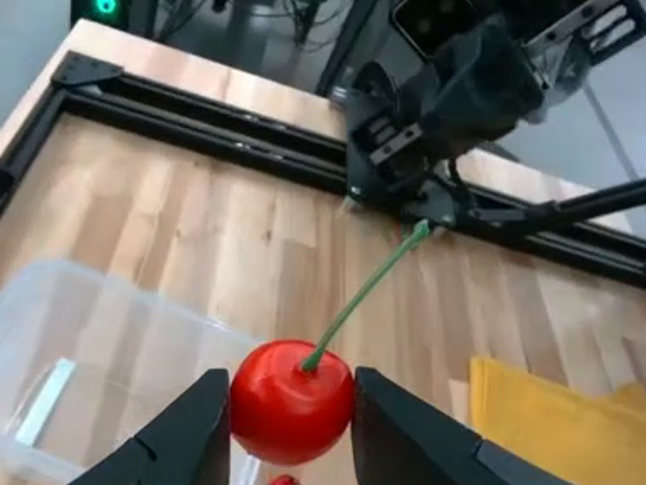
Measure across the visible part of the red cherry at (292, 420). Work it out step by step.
Physical size ≈ 2.3 cm
Edges: (292, 339), (292, 465)
Size in the image = 465 − 339 = 126 px
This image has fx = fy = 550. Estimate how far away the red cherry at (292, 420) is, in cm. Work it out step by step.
Depth = focal length × physical size ÷ size in the image = 550 × 2.3 ÷ 126 = 10.0 cm
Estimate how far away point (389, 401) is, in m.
0.089
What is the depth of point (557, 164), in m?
2.506
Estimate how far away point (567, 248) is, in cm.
62.7
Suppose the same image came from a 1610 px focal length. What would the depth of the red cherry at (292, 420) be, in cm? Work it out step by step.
Depth = focal length × physical size ÷ size in the image = 1610 × 2.3 ÷ 126 = 29.4 cm
